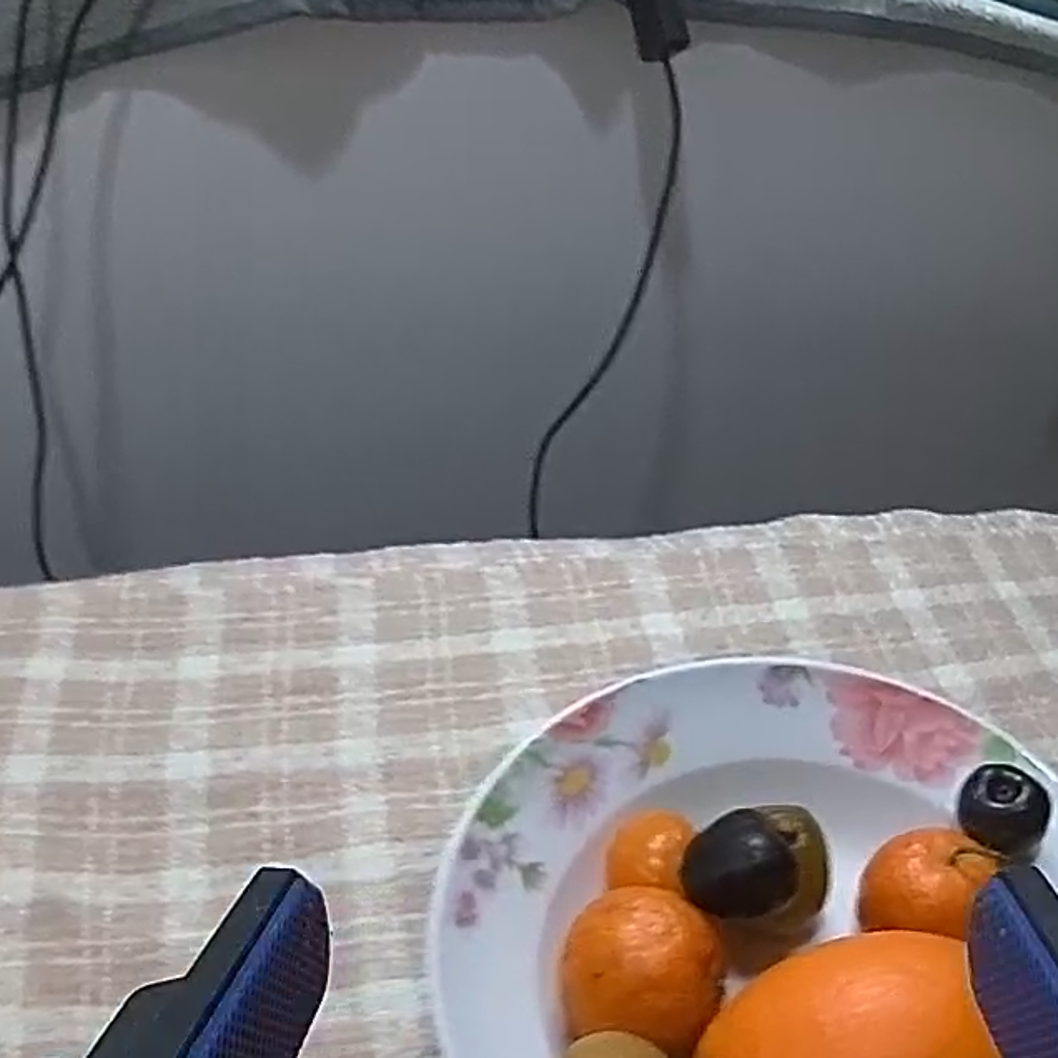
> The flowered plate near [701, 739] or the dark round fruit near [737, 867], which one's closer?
The dark round fruit
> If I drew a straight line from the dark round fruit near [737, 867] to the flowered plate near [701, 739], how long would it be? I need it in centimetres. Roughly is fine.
Around 6 cm
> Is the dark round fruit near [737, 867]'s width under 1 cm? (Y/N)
N
